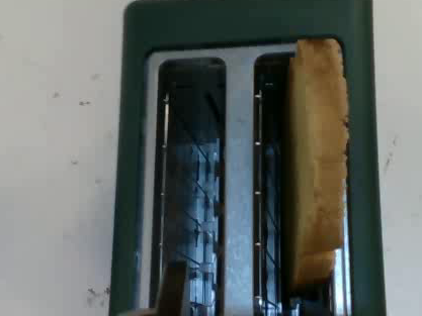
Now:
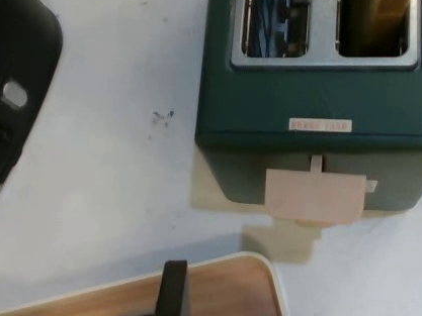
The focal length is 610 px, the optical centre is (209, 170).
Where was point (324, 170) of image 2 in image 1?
out of view
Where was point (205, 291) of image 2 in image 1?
out of view
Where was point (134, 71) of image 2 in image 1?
[66, 241]
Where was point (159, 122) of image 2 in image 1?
[94, 301]
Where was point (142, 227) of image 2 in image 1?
out of view
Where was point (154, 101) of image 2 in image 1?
[88, 276]
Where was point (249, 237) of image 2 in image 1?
out of view
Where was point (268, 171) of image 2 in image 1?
out of view
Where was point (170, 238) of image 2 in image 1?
out of view
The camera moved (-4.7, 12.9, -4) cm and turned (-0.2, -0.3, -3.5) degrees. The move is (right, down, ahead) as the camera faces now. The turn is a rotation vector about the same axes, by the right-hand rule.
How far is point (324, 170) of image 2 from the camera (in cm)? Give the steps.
Match in image 1: out of view, so can't triangulate
Estimated depth: about 33.5 cm
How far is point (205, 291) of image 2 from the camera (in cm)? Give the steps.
Match in image 1: out of view, so can't triangulate
Estimated depth: about 44.4 cm
